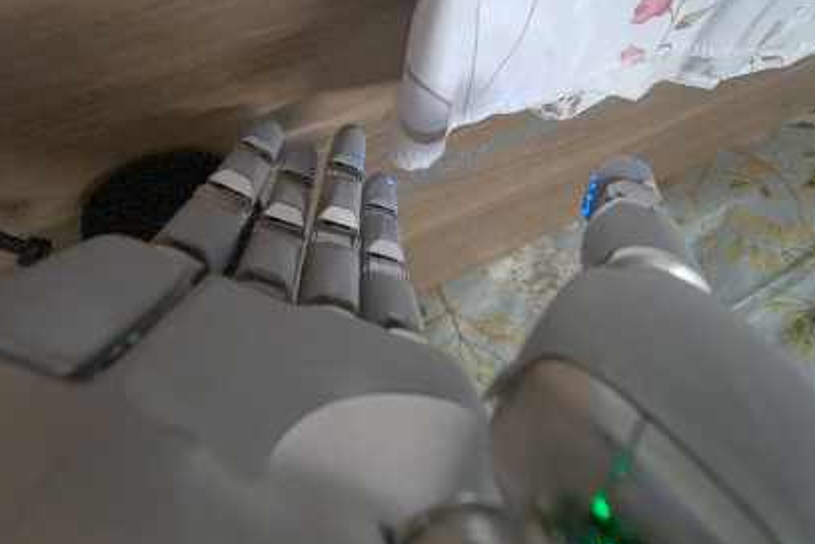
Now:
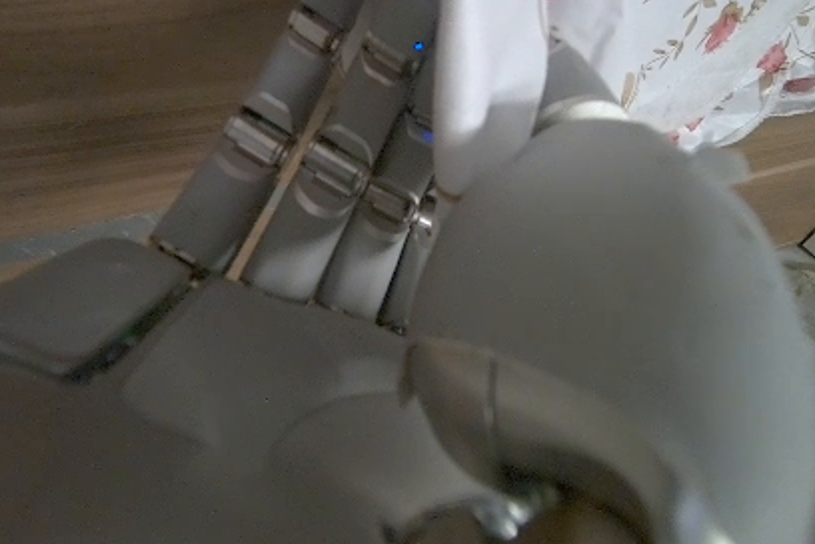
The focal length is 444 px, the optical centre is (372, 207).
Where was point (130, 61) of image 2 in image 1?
hidden
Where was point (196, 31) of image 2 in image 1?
hidden
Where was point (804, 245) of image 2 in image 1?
out of view
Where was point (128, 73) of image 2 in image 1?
hidden
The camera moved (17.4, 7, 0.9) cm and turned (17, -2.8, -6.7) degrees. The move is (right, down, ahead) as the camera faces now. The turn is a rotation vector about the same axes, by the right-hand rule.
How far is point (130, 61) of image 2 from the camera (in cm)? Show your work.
Match in image 1: hidden, so can't triangulate
Depth ≈ 22.4 cm
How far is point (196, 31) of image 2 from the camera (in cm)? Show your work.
Match in image 1: hidden, so can't triangulate
Depth ≈ 22.4 cm
